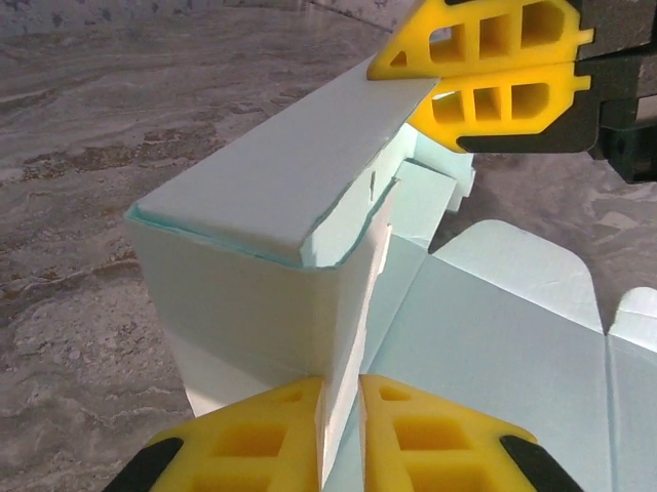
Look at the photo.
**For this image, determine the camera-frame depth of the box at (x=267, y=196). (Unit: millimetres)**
about 77 mm

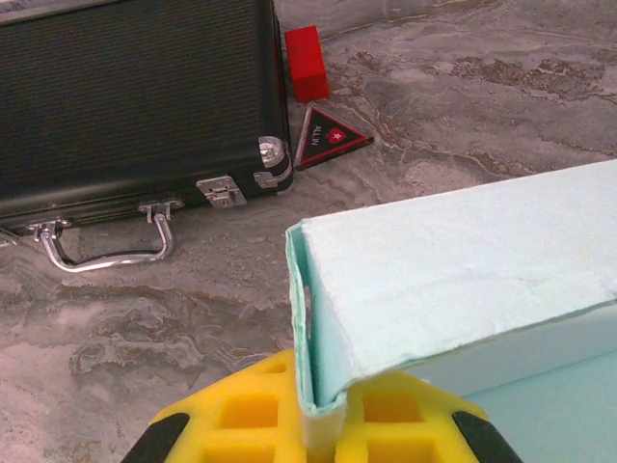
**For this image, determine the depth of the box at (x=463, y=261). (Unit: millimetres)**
about 67 mm

